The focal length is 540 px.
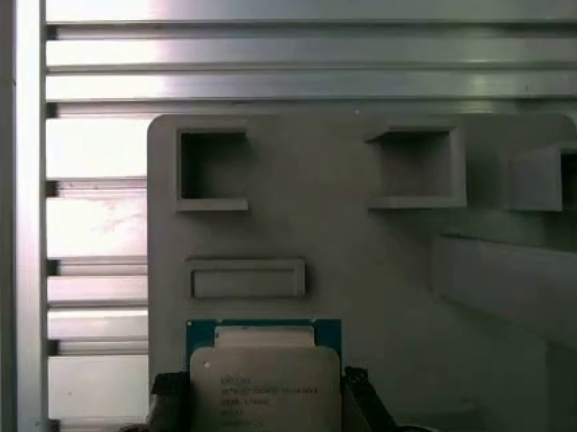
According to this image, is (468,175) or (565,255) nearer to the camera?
(565,255)

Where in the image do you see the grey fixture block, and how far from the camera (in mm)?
[367, 259], 273 mm

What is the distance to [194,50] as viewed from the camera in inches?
10.48

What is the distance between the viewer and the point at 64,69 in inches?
10.17

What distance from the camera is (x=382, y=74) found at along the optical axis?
10.99 inches

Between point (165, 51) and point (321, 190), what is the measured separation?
0.348 ft

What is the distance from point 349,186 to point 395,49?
77mm

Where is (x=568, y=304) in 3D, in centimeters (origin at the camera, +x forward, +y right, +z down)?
(17.2, 8.4, 2.6)

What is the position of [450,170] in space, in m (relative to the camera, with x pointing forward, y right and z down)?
(0.239, 0.070, -0.020)

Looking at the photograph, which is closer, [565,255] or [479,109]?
[565,255]

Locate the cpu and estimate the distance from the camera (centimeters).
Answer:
(262, 412), 15.0 centimeters

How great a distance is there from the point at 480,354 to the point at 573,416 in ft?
0.190

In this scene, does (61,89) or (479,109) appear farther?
(479,109)

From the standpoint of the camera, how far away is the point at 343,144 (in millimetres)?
270

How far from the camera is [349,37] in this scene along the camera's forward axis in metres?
0.277

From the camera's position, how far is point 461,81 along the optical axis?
0.933 ft

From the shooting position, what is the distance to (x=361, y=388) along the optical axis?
14.7 cm

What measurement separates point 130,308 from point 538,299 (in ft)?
0.591

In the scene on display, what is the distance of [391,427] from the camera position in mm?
127
